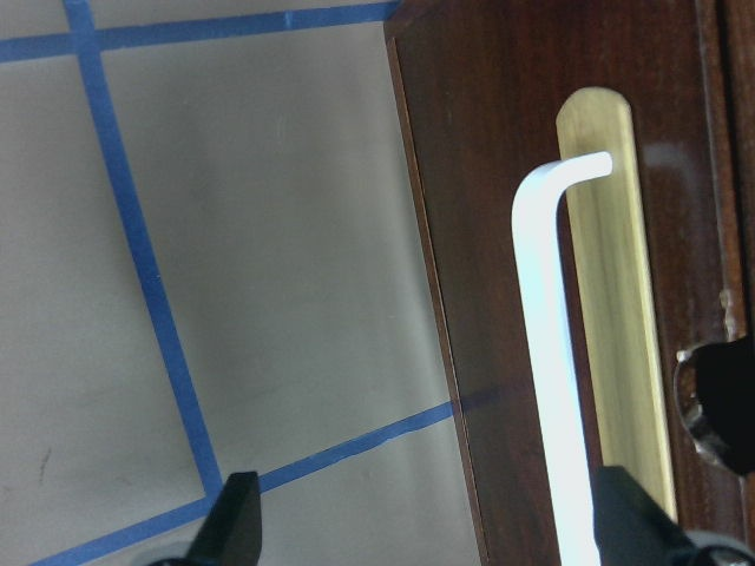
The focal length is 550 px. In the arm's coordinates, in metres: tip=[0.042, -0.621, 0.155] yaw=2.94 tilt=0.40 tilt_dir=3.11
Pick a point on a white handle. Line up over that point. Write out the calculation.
White handle: at (540, 189)
Where the gripper would land: (297, 377)
Gap right in the image: about 0.037 m
Gap up in the image: about 0.085 m
Image right, in the arm's axes = (cos(yaw), sin(yaw)) = (cos(2.94), sin(2.94)) = (-0.980, 0.200)
Image up, in the arm's axes = (-sin(yaw), cos(yaw)) = (-0.200, -0.980)
Move = gap right * image right + gap up * image up = 0.037 * (-0.980, 0.200) + 0.085 * (-0.200, -0.980) = (-0.053, -0.076) m
Goal = tip + move = (0.042, -0.621) + (-0.053, -0.076) = (-0.011, -0.697) m
Length of the move = sqrt((-0.053)^2 + (-0.076)^2) = 0.093 m
Already lined up (within 0.02 m)? 0.093 >= 0.02, so no
